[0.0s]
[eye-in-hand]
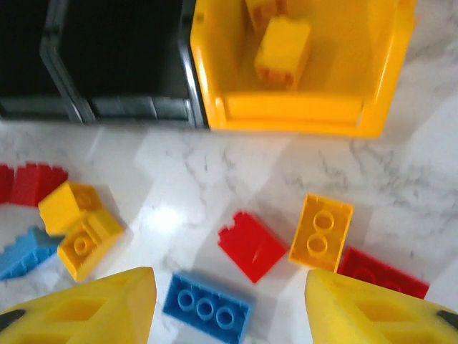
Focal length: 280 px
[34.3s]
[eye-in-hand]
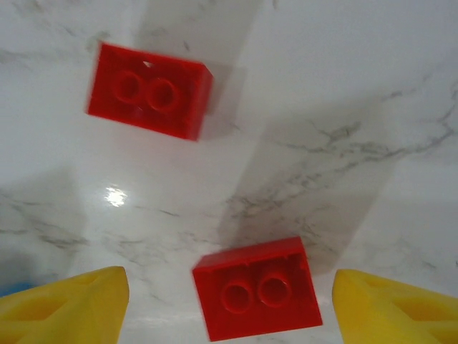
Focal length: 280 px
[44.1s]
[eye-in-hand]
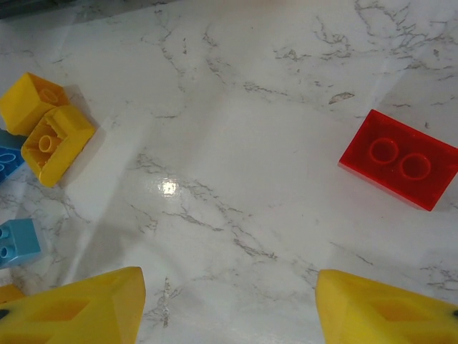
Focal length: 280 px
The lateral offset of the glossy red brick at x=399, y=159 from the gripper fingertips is 8 cm right.
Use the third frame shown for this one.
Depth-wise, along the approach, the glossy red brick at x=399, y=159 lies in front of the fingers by 6 cm.
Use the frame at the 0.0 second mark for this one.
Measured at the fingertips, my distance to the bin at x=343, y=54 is 20 cm.
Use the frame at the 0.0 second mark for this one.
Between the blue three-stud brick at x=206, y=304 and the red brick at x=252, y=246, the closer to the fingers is the red brick.
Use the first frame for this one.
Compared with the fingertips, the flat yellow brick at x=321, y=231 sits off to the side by 6 cm right.
